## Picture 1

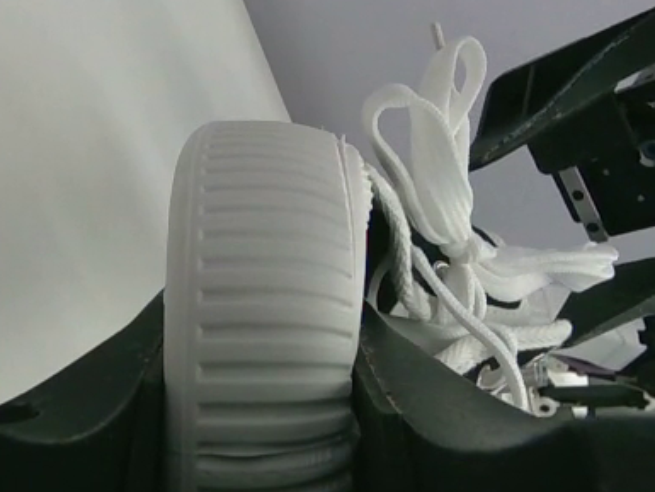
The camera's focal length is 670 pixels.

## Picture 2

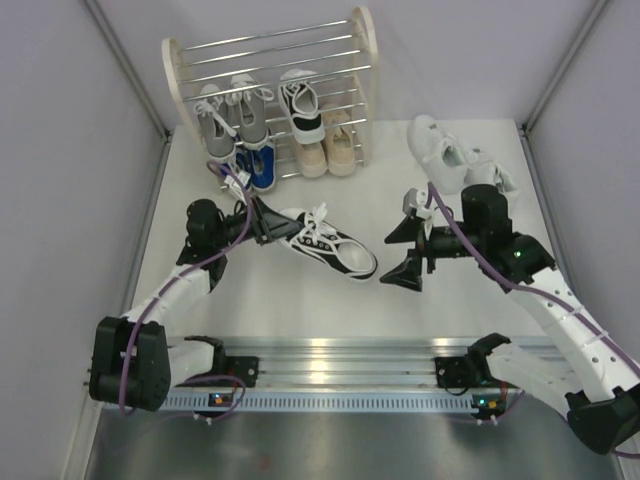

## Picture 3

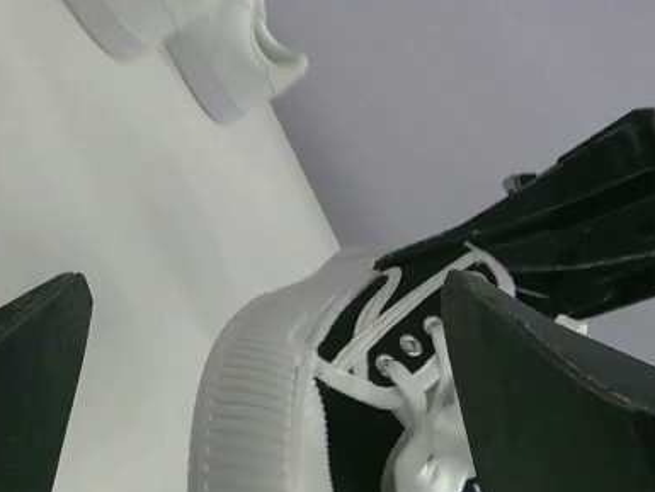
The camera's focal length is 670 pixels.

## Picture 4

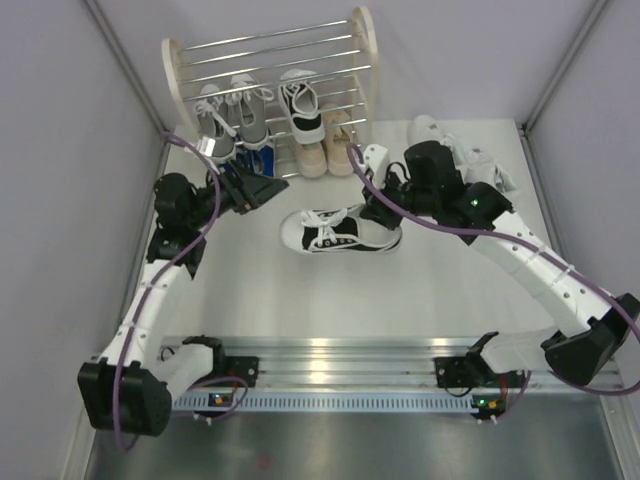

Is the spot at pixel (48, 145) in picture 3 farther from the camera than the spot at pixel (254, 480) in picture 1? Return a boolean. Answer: True
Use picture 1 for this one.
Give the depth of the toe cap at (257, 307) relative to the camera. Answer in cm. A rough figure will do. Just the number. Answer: 9
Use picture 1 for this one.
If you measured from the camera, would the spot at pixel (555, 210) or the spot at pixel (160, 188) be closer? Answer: spot at pixel (160, 188)
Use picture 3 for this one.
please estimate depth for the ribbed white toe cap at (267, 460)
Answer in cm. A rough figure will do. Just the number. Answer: 19
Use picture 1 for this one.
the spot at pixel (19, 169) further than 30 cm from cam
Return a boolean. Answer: True
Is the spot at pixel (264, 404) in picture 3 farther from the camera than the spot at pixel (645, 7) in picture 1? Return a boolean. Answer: False
